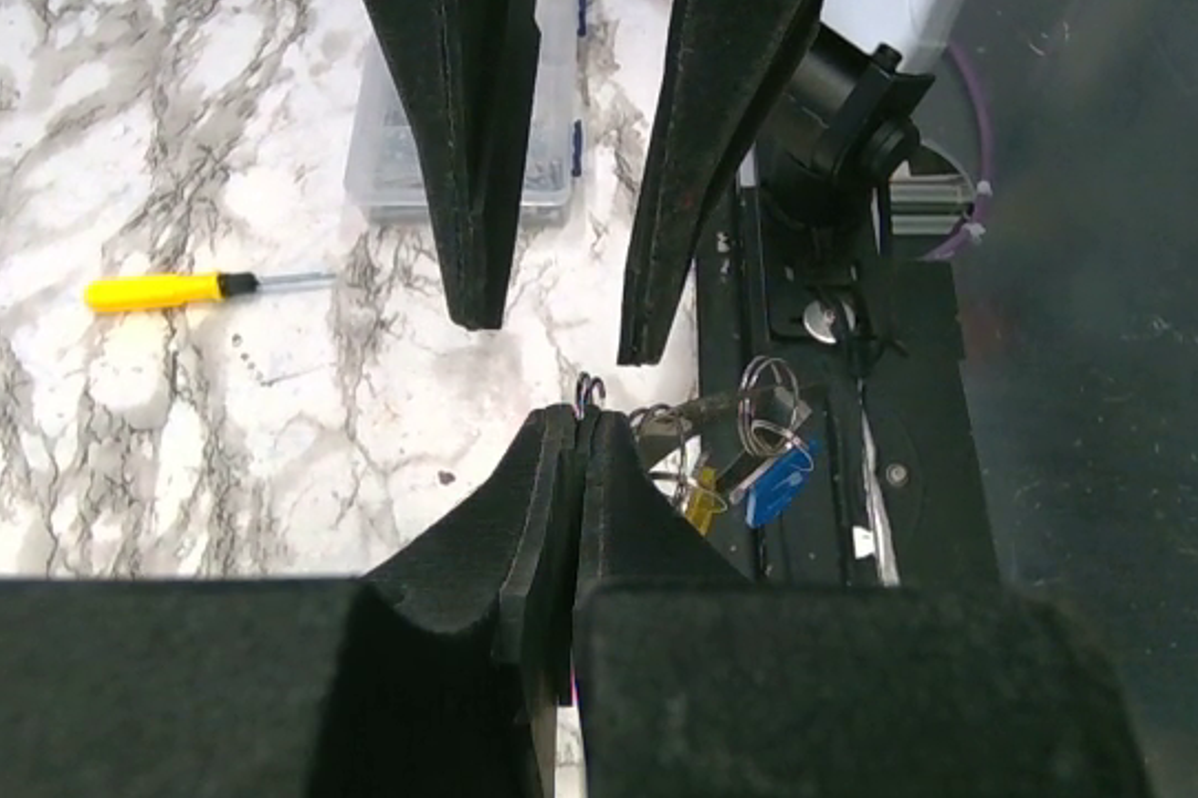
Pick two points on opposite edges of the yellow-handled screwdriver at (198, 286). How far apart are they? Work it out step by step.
Real span ≈ 14.1 cm
Opposite edges: (85, 299), (329, 273)
Span in the image = √((329 − 85)² + (299 − 273)²) = 245 px
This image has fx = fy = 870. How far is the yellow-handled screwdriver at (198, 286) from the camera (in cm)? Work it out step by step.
Distance = focal length × real span / span in the image = 870 × 14.1 / 245 = 50.1 cm
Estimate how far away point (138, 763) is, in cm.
3.0
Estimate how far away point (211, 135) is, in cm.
57.8
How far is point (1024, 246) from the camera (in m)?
0.542
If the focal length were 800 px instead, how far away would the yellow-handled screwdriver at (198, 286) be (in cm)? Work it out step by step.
Distance = focal length × real span / span in the image = 800 × 14.1 / 245 = 46.0 cm
